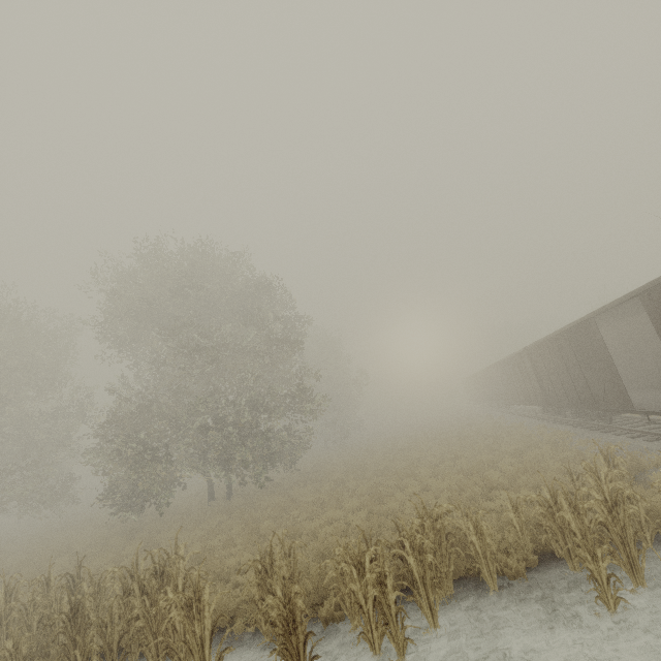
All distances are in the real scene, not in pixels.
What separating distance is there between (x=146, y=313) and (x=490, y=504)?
19.6 meters

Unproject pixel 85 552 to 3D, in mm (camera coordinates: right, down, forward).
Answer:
(-11858, 10709, 15977)

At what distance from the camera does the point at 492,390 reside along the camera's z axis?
34.0 m

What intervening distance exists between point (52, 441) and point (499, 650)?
29341 millimetres

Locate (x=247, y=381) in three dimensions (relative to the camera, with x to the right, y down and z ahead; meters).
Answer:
(-4.96, 3.05, 19.73)

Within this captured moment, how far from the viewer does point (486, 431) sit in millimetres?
24984

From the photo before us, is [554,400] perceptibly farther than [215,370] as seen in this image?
No

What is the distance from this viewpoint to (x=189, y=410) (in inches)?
703

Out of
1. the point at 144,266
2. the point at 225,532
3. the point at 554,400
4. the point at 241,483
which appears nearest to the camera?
the point at 225,532

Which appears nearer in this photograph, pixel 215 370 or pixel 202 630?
pixel 202 630

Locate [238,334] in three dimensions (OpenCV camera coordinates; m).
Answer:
(-5.78, 0.23, 20.67)

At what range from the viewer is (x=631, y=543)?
5777 mm

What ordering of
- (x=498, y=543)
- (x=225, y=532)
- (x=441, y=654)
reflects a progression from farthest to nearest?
(x=225, y=532) → (x=498, y=543) → (x=441, y=654)

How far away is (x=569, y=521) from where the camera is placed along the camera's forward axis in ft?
20.7

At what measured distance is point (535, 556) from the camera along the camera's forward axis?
274 inches

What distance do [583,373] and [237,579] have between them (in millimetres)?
15099

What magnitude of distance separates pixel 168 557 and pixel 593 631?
323 inches

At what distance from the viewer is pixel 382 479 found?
16.9 meters

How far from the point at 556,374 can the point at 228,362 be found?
700 inches

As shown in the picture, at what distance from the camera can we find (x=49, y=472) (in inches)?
877

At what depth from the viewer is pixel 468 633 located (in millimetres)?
5688

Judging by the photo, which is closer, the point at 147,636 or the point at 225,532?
the point at 147,636
